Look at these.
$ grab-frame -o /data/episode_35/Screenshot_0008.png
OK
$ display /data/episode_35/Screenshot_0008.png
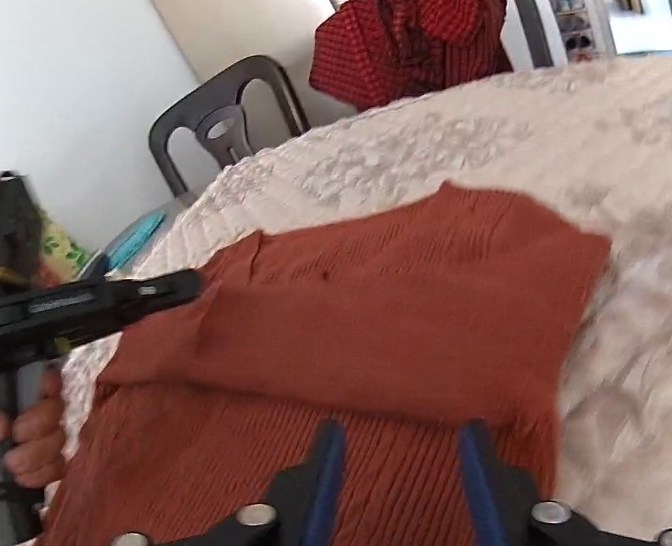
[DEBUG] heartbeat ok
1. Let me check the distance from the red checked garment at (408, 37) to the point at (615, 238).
0.651 m
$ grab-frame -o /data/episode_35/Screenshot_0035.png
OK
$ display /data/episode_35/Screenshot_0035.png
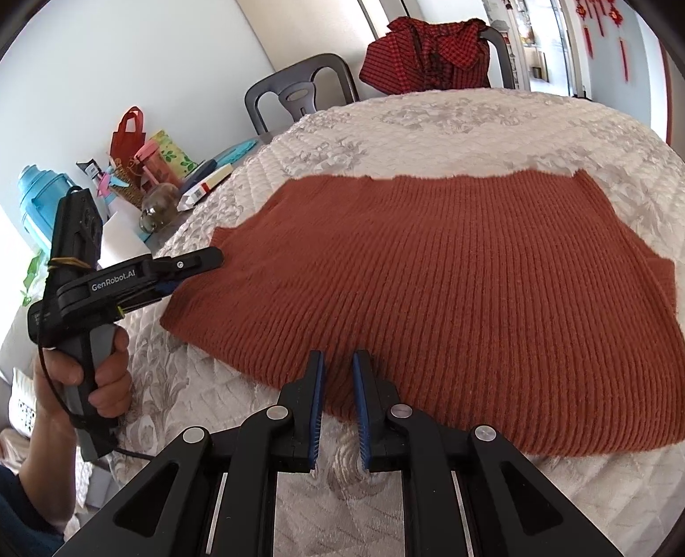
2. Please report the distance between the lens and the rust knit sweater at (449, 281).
0.127 m
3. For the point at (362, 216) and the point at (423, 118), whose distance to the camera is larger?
the point at (423, 118)
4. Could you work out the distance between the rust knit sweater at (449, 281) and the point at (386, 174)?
0.166 m
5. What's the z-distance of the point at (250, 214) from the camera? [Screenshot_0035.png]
0.303 m
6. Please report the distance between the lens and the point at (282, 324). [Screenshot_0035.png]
0.144 m
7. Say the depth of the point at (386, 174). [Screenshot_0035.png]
0.255 m
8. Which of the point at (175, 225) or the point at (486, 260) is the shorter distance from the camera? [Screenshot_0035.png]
the point at (486, 260)
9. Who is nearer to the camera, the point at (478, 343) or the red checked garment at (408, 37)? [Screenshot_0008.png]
the point at (478, 343)
